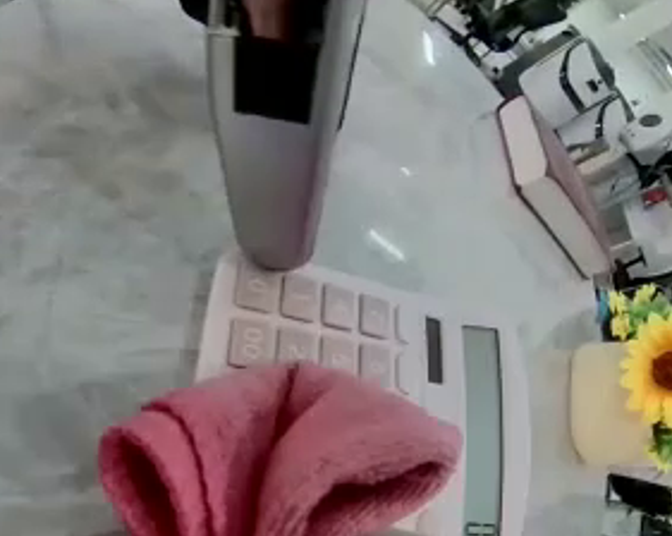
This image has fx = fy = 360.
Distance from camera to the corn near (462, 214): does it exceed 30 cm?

I can't find the corn in this picture.

Can the camera see the calculator right now?

Yes.

